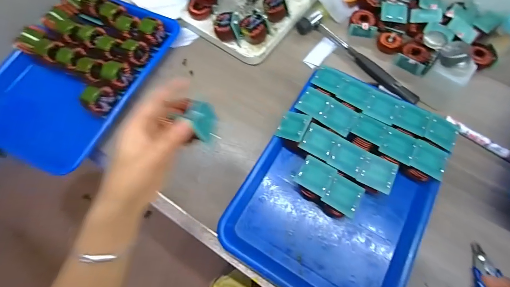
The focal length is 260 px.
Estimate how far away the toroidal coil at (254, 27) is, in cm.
47.5
